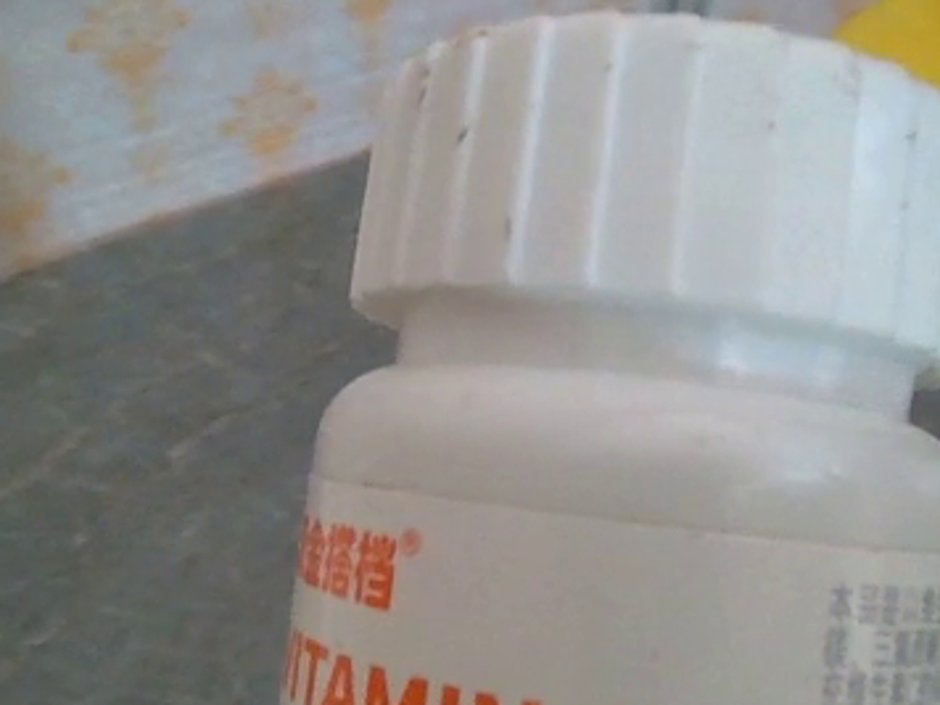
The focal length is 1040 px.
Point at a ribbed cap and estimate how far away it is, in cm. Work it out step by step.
Position in the image: (666, 209)
Edge pixels: (661, 308), (691, 17)
Size in pixels = √((691 - 661)² + (308 - 17)²) = 293 px
Actual size ≈ 1.6 cm
Distance from the camera = focal length × actual size / size in pixels = 1040 × 1.6 / 293 = 5.7 cm
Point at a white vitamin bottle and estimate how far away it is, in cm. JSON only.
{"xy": [627, 669], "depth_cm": 5.3}
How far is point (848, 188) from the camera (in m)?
0.06
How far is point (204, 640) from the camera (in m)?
0.36
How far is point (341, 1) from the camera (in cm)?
56.6
